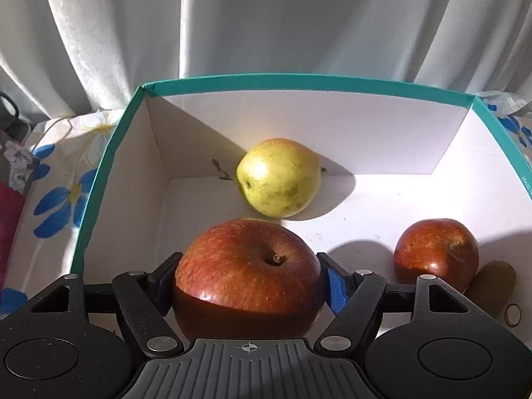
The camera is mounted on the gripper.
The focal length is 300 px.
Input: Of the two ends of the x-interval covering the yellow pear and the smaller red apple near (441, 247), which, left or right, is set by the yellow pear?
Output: left
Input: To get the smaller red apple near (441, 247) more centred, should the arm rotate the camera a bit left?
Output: no
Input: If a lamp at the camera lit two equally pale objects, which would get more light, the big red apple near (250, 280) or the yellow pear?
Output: the big red apple
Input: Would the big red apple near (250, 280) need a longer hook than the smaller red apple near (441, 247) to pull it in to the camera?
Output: no
